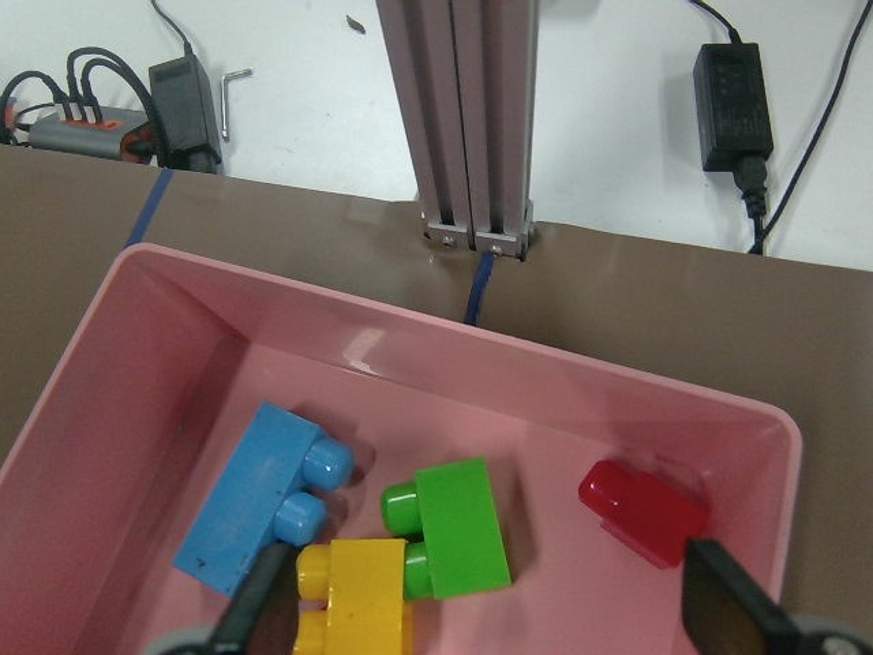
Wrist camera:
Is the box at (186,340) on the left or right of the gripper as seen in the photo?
Left.
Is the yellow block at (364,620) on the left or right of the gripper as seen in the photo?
Left.
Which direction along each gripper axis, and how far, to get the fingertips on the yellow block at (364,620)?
4.8 centimeters left, 9.8 centimeters down, 13.5 centimeters forward.
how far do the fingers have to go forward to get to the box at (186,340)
Approx. 22.3 centimeters.
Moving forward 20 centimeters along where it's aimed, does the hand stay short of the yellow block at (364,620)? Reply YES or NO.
NO.
